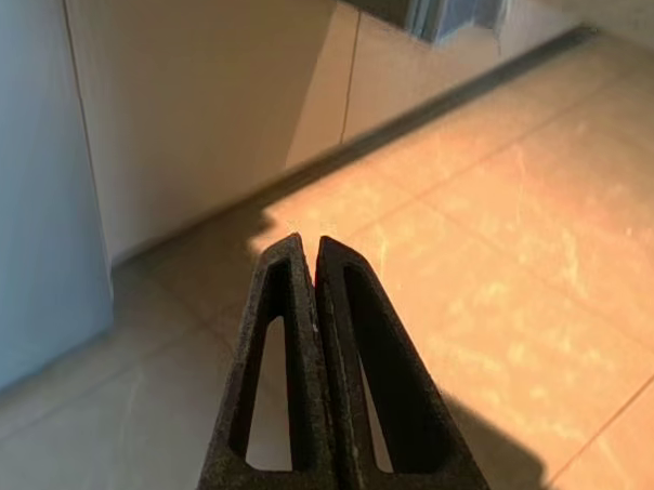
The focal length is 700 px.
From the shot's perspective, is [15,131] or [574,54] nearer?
[15,131]

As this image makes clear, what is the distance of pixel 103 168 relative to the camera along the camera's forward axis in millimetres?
1096

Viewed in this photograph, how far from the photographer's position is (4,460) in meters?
1.032

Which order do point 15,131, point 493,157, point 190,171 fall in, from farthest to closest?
point 493,157, point 190,171, point 15,131

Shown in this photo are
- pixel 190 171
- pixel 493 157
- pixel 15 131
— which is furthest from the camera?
pixel 493 157

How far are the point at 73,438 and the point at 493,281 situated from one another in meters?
0.842

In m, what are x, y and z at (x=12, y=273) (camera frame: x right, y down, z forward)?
(-0.463, 0.041, 0.981)

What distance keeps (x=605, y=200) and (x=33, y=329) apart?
4.101 ft

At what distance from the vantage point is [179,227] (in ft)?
4.337

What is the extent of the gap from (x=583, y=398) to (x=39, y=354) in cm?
92.1

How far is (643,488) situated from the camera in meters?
1.125

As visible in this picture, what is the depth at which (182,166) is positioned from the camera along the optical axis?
48.48 inches

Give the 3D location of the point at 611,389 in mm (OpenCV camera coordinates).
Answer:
(482, 252, 1253)

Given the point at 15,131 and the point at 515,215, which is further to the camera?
the point at 515,215

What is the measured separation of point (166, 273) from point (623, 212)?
39.52 inches

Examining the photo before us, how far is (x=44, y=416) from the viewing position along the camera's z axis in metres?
1.094

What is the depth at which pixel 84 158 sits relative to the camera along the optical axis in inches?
38.51

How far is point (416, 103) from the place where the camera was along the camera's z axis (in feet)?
5.609

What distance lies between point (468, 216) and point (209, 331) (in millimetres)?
637

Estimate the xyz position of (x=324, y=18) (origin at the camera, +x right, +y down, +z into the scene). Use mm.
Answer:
(-13, -409, 1301)

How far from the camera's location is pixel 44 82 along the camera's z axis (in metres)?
0.867

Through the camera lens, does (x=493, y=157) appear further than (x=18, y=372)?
Yes

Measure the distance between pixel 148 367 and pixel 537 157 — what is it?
3.504 ft
